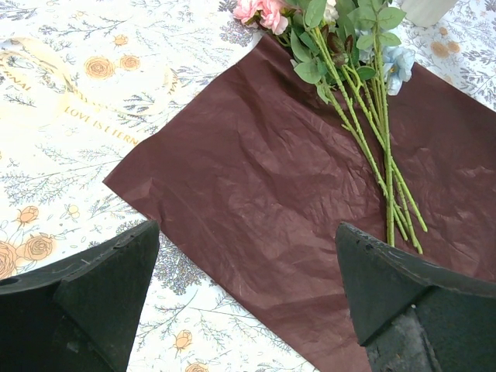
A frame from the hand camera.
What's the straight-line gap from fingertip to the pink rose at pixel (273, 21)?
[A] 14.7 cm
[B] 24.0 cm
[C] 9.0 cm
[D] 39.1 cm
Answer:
D
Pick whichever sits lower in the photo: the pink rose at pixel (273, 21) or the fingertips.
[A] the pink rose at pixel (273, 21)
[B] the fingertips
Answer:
B
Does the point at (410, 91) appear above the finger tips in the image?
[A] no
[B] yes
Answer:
B
